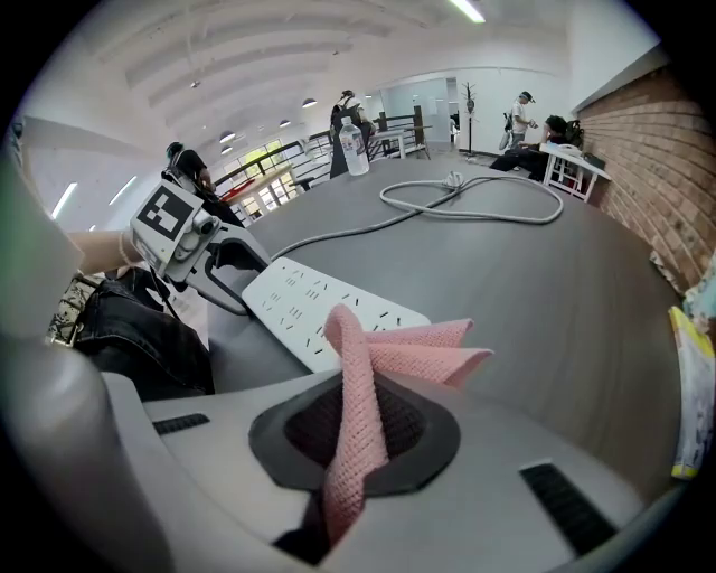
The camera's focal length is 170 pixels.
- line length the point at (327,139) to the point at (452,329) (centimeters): 388.4
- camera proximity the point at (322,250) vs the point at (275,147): point at (322,250)
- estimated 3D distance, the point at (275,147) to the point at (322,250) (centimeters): 548.9
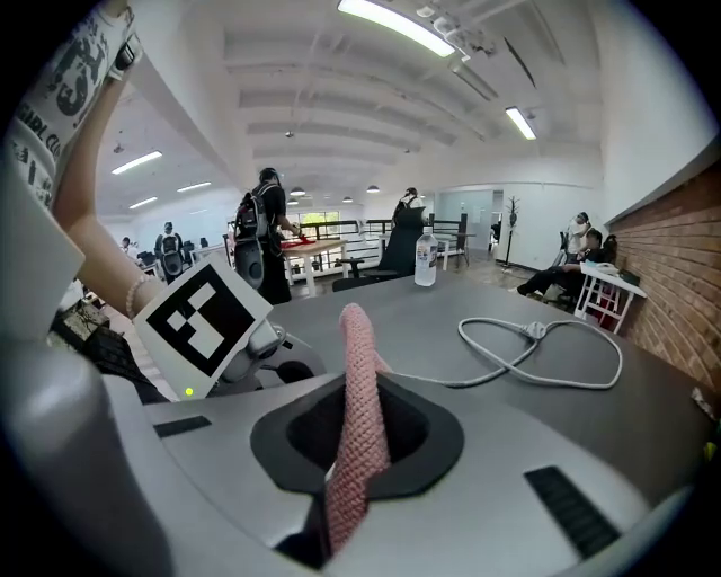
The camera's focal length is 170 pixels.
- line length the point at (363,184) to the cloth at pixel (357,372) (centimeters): 643.9
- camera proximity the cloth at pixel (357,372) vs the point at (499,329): cloth at pixel (357,372)
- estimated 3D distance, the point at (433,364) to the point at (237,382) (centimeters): 26.6
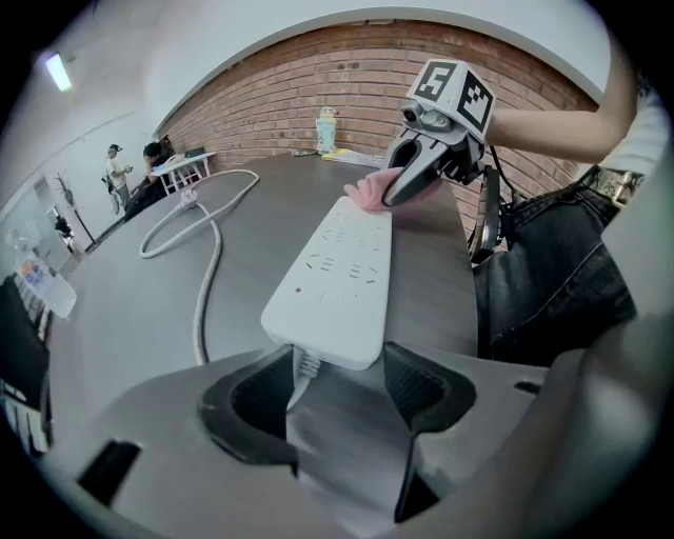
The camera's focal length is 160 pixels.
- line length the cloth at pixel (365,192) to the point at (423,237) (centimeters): 11.7
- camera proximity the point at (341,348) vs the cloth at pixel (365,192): point at (341,348)
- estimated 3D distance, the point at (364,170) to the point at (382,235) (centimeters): 45.5
